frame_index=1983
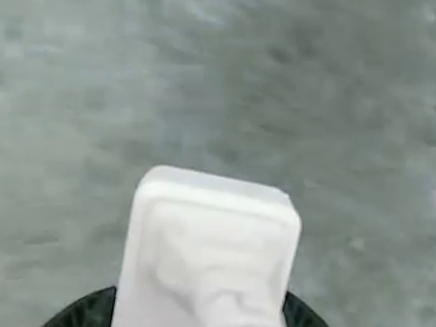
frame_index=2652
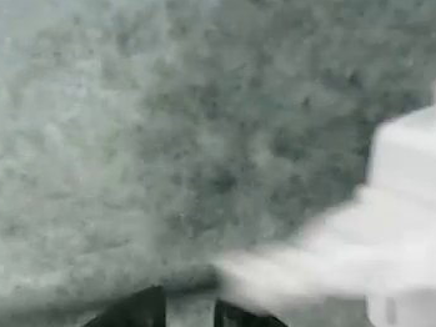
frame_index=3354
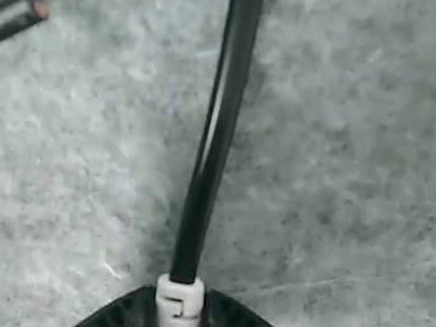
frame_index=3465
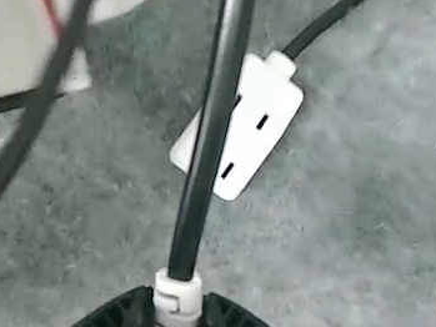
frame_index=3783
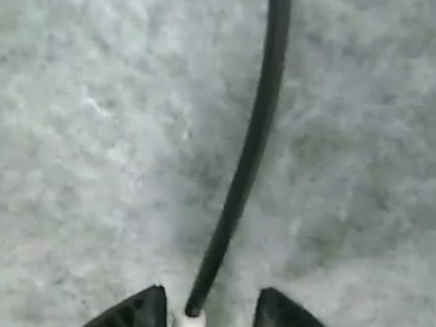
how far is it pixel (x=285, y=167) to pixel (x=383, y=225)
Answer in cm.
The distance is about 2.6 cm.

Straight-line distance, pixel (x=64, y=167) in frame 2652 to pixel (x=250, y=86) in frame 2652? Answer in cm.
About 4.5 cm.

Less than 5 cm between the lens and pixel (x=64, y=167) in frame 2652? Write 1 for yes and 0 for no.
0

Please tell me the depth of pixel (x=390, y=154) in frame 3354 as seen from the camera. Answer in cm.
Its depth is about 10.9 cm.

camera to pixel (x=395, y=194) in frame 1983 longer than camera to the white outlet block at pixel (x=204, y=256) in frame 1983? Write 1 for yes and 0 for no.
1

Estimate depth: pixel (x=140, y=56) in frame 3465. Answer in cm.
That's 22.4 cm.

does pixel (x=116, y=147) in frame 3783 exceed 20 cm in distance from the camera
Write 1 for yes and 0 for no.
0

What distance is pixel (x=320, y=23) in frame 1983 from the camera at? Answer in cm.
It's 18.5 cm away.

